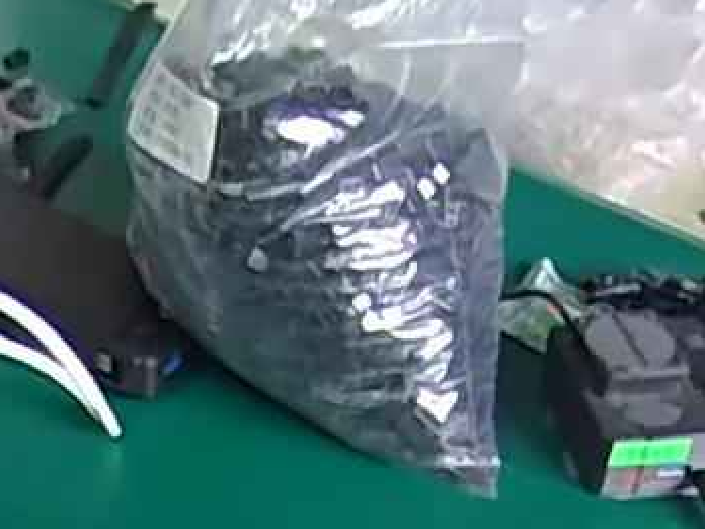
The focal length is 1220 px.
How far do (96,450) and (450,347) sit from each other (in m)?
0.15

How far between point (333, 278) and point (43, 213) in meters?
0.21

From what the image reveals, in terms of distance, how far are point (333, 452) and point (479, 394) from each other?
65mm

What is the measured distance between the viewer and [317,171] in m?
0.45

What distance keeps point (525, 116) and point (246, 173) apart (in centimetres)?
49.9

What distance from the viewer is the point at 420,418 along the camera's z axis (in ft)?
1.57

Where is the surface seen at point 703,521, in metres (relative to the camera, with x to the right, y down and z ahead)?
(0.141, 0.103, 0.478)

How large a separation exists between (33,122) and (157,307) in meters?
0.24

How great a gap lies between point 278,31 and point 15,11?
60.9 centimetres

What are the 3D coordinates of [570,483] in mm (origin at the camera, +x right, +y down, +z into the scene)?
(91, 91, 501)

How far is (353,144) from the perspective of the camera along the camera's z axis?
46.3 centimetres

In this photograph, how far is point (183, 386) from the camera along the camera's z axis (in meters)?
0.53

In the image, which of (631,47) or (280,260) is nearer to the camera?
(280,260)

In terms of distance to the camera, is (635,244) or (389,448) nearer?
(389,448)

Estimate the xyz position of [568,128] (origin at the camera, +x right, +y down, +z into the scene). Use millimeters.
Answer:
(155, -97, 885)

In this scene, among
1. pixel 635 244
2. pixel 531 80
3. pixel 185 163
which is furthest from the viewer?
pixel 531 80

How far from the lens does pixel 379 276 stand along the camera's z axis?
0.47 m

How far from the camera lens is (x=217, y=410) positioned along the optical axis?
0.51 m

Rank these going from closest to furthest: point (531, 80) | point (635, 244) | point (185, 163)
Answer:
1. point (185, 163)
2. point (635, 244)
3. point (531, 80)

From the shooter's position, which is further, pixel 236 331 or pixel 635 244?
pixel 635 244

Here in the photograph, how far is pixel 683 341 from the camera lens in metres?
0.53

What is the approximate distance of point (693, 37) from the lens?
985mm

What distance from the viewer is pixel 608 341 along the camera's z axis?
50.5 centimetres
